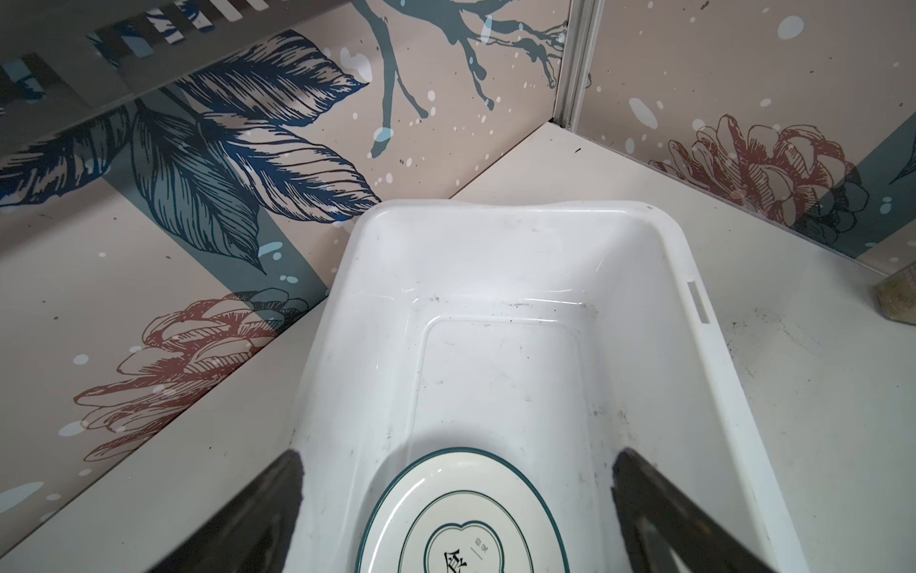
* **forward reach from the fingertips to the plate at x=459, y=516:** 11.5 centimeters
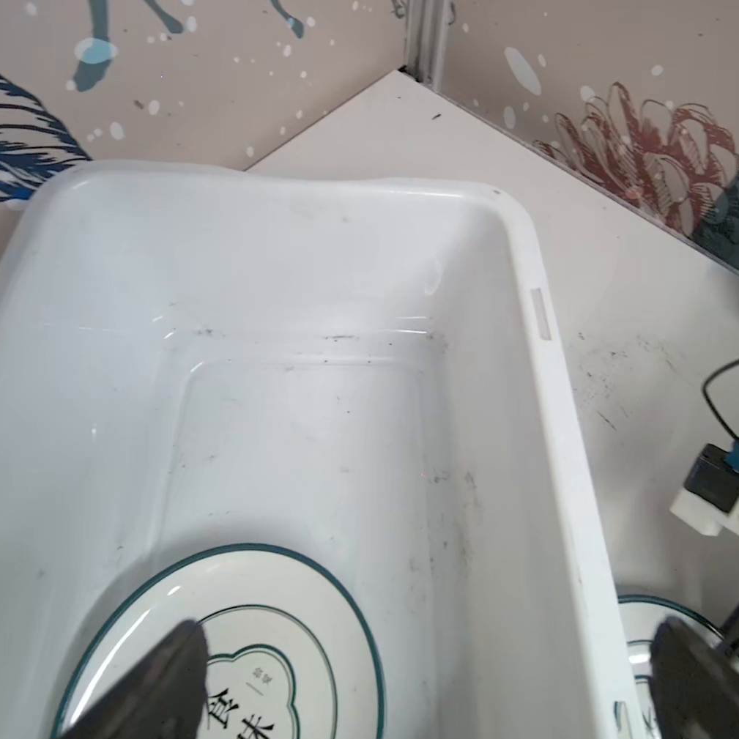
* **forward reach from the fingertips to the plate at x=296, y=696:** 12.2 centimeters
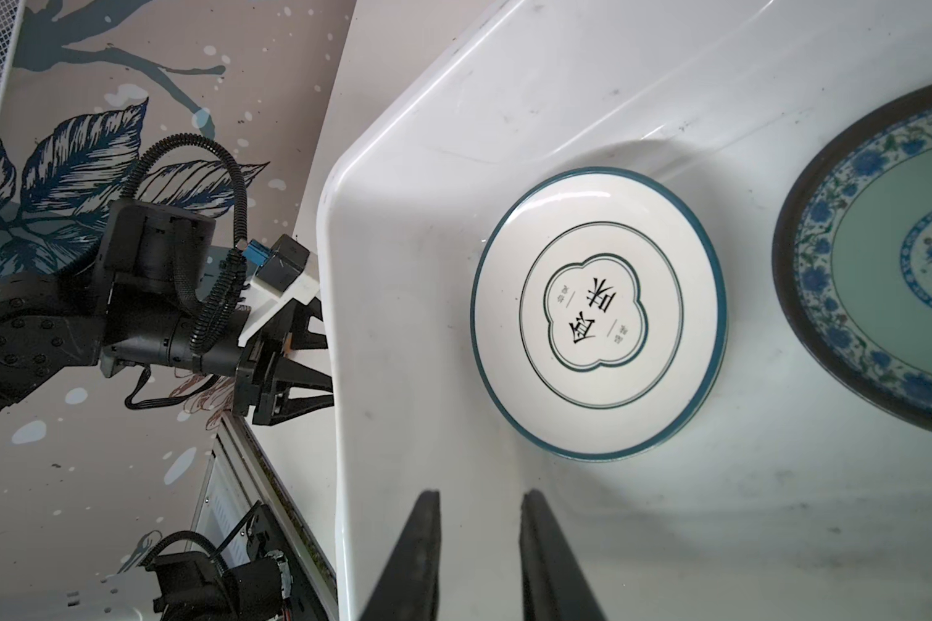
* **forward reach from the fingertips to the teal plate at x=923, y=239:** 11.9 centimeters
